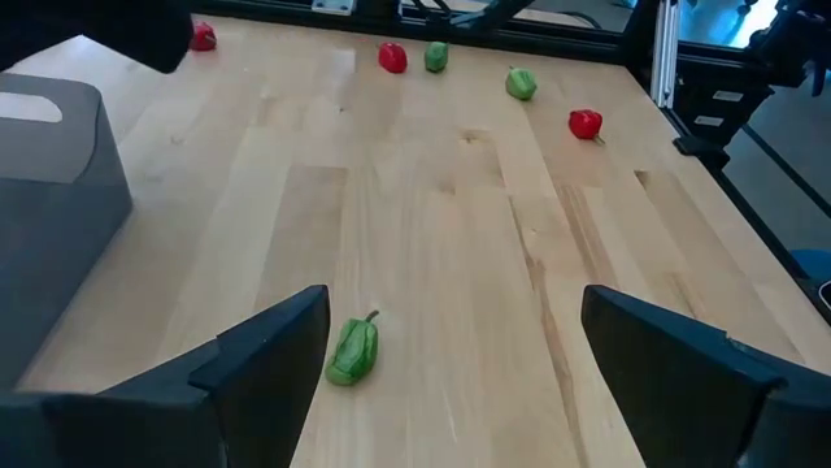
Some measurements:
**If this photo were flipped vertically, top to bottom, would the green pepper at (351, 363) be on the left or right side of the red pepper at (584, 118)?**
Left.

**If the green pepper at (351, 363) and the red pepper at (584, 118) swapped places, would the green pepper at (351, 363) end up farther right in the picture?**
Yes.

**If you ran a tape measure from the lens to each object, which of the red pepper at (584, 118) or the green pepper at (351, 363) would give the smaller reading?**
The green pepper.

